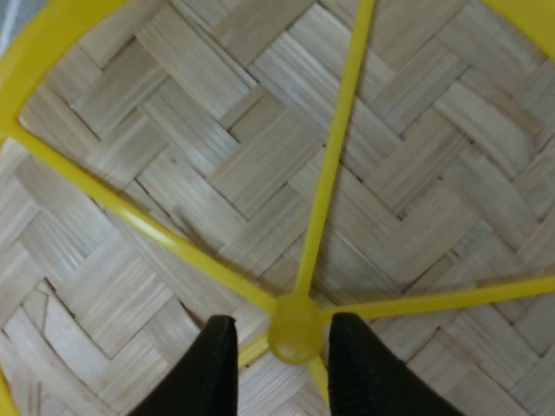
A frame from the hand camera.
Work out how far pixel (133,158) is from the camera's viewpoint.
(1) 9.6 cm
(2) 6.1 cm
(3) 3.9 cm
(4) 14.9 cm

(4) 14.9 cm

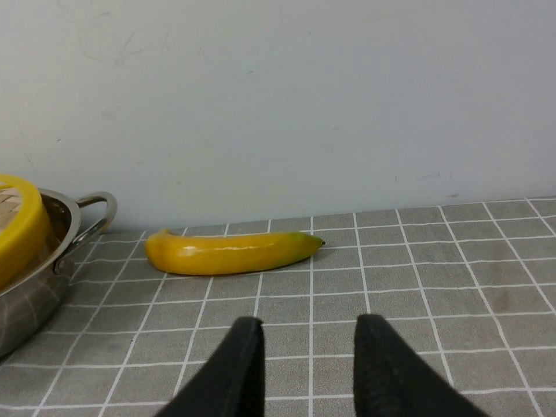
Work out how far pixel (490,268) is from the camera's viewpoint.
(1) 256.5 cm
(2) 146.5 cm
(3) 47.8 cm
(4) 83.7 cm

(3) 47.8 cm

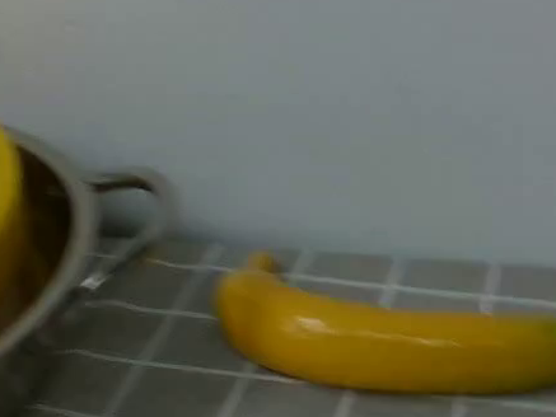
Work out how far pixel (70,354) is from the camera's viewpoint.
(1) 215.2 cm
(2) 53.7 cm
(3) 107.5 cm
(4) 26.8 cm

(2) 53.7 cm

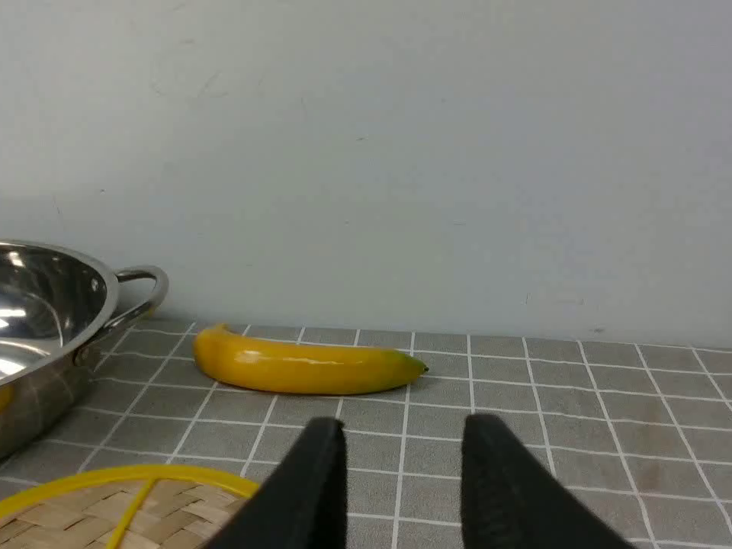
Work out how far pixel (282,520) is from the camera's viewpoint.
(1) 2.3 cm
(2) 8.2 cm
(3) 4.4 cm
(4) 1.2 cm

(2) 8.2 cm

